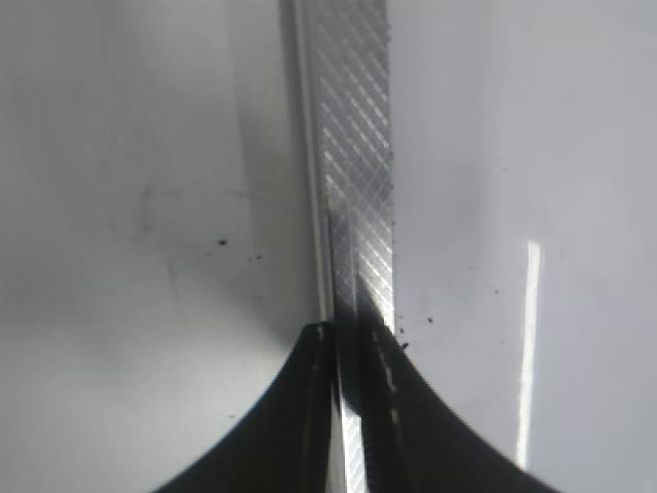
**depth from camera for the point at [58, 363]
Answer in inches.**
4.4 inches

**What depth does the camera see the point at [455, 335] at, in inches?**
5.2 inches

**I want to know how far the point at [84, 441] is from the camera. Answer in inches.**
4.6 inches

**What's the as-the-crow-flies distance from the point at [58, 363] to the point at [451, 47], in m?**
0.110 metres

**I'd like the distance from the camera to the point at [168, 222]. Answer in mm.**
108 millimetres

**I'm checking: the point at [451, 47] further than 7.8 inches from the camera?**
no

